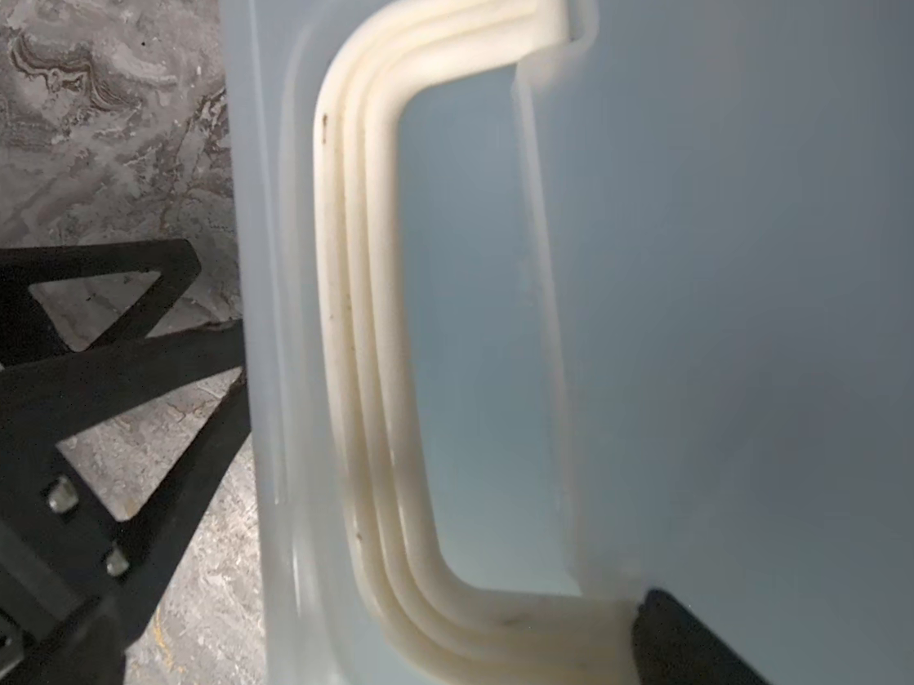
how far in front of the tool tip is the white handle at column 368, row 346, along the approach
Roughly is fine.
Answer: Still 3 centimetres.
To point the jaws dead-on at the white handle at column 368, row 346, how much should they move horizontally and vertically in the gripper's frame? Roughly is fine.
Answer: Translate 0 centimetres left and 4 centimetres up.
